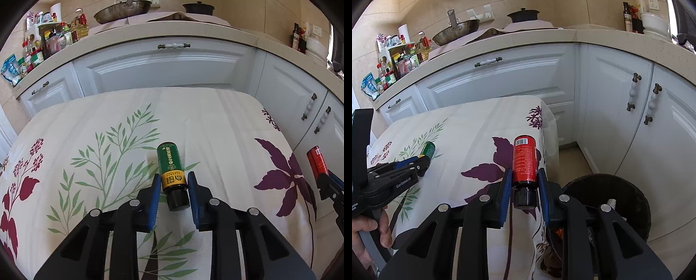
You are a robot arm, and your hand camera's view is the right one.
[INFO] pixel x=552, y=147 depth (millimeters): 440
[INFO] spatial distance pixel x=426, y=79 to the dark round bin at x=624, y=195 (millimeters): 880
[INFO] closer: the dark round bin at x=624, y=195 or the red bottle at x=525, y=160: red bottle
